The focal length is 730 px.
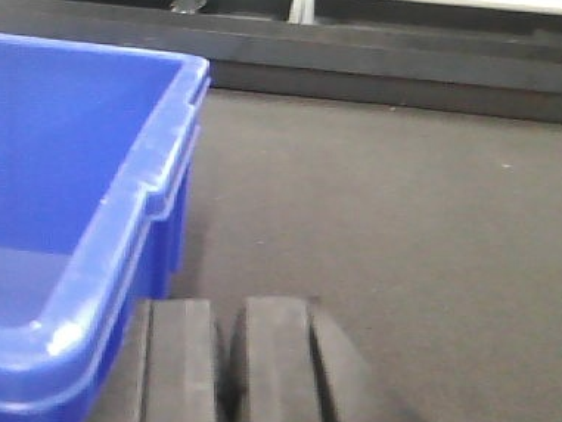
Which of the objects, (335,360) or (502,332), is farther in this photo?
(502,332)

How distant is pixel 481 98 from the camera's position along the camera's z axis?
1.022m

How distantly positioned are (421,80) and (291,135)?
236mm

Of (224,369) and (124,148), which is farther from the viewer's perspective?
(124,148)

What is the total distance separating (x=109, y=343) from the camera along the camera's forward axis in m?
0.265

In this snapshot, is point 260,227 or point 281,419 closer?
point 281,419

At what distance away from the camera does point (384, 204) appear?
0.731 m

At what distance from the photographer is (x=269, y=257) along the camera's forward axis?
61.0cm

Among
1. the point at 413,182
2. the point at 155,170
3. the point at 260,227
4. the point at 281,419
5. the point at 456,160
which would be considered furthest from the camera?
the point at 456,160

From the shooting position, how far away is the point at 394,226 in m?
0.686

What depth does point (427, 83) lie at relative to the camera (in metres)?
1.013

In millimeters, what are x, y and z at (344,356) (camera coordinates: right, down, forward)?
(8, 19, 101)

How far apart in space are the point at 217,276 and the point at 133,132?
0.437ft

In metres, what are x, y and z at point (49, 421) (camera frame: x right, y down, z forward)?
(-0.072, 0.065, 0.228)

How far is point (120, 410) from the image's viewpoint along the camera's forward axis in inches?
3.54

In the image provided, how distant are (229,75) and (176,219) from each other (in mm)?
536

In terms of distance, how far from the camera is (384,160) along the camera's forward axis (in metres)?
0.839

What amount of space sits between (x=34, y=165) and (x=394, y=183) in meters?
0.390

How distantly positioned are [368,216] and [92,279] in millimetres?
484

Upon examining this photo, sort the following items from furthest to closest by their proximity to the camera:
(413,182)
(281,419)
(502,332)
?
(413,182)
(502,332)
(281,419)

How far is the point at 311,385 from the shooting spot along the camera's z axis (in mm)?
94

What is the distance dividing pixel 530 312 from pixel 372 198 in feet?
0.674

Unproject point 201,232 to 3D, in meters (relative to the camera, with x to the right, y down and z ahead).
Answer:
(-0.070, 0.019, 0.637)
